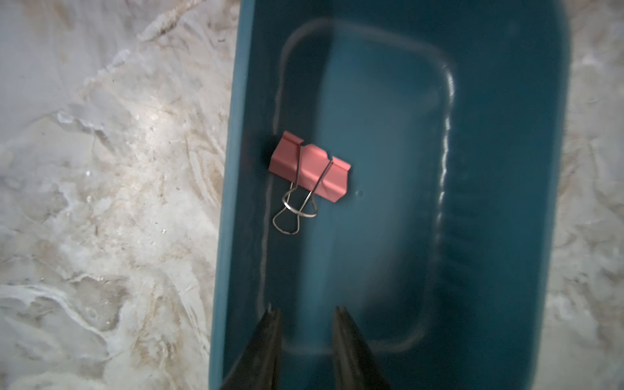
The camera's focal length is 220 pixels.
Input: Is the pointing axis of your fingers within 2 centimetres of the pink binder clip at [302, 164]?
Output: nope
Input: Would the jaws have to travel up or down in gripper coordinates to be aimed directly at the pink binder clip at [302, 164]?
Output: In the gripper's own frame, the vertical direction toward the pink binder clip at [302, 164] is up.
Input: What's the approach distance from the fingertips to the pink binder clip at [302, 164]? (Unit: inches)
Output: The pink binder clip at [302, 164] is 2.7 inches ahead.
